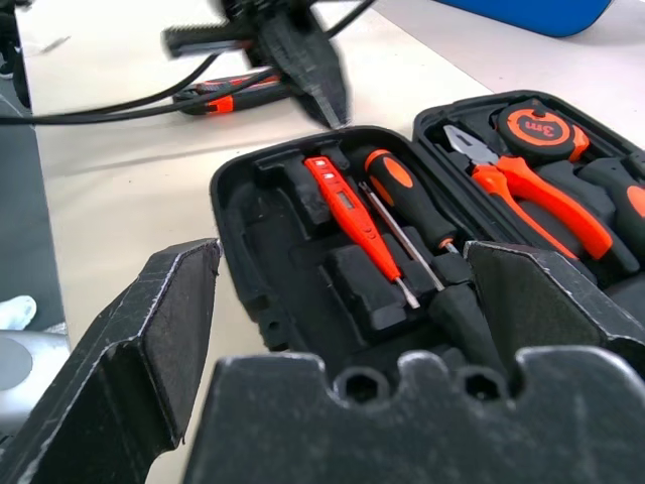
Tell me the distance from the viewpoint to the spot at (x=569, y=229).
0.242 m.
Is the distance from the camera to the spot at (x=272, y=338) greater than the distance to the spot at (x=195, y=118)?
Nope.
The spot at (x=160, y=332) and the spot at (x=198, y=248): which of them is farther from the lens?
The spot at (x=198, y=248).
